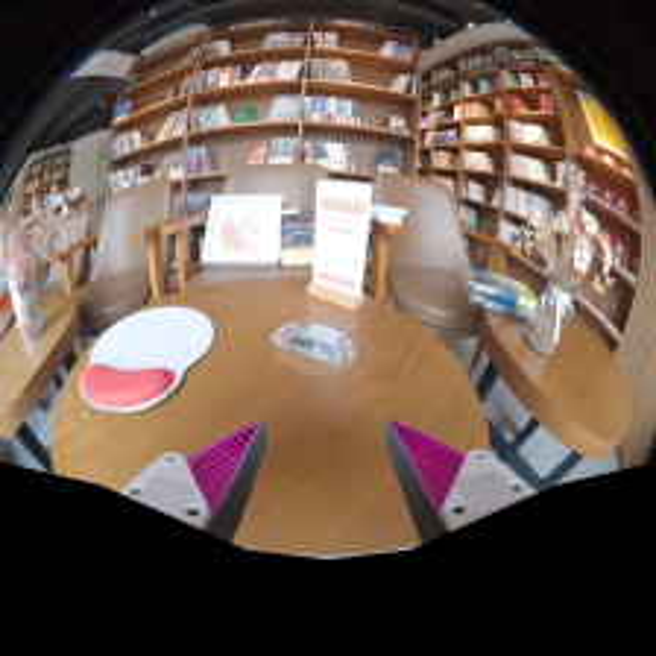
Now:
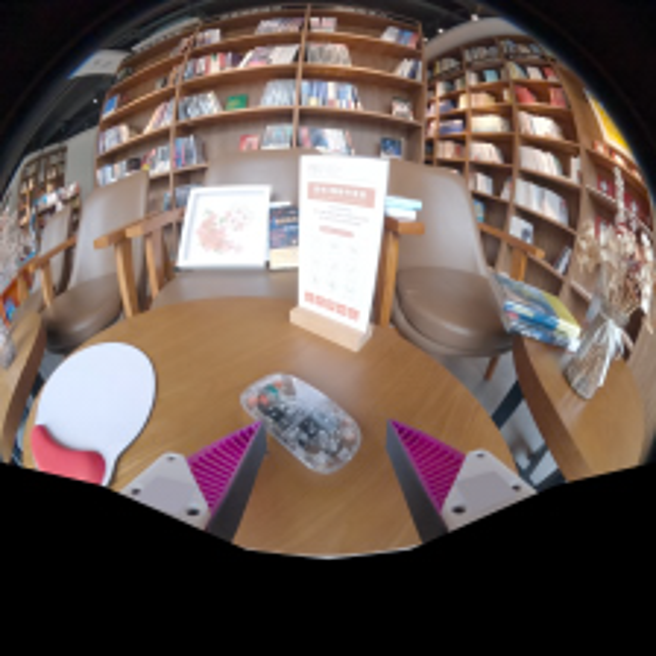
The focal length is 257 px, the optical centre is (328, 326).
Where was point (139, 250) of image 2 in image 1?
[165, 247]
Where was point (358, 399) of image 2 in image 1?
[355, 333]
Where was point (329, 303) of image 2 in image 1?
[334, 278]
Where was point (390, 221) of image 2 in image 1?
[381, 226]
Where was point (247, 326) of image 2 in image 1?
[276, 295]
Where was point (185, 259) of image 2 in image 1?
[209, 256]
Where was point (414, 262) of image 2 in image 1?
[404, 261]
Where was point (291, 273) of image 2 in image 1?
[299, 270]
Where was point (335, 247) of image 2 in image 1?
[339, 239]
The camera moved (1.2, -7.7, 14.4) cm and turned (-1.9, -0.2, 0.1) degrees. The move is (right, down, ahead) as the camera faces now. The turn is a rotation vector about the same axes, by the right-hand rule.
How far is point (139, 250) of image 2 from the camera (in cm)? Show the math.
Match in image 1: (165, 247)
Lens distortion: too large to triangulate
Estimated depth ≈ 70.8 cm
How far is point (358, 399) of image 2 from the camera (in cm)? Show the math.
Match in image 1: (355, 333)
Lens distortion: small
Without the rotation = (355, 333) rotated by (1.9, 0.2, -0.1) degrees = (356, 324)
Shift in y = 324 − 399 = -75 px
Pixels from centre = 324 − 326 = -2 px
Depth = (focal length × move down − pixels from centre × move ahead) ÷ shift = (257 × (-7.7) − (-2) × 14.4) ÷ (-75) = (-1978.9 − (-28.8)) ÷ (-75) = -1950.1 ÷ (-75) = 26.0 cm
